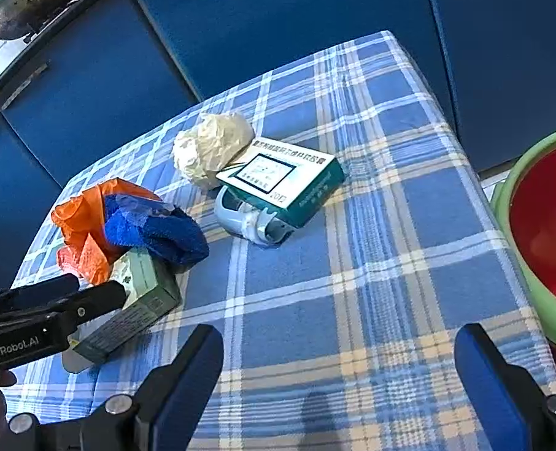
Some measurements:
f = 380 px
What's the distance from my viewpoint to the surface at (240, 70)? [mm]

about 625 mm

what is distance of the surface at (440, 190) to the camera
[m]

about 0.201 m

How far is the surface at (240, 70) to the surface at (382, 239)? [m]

about 0.526 m

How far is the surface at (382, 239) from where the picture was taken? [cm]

about 19.9 cm

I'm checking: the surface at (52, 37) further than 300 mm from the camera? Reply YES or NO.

YES

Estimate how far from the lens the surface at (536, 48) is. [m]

about 0.601 m

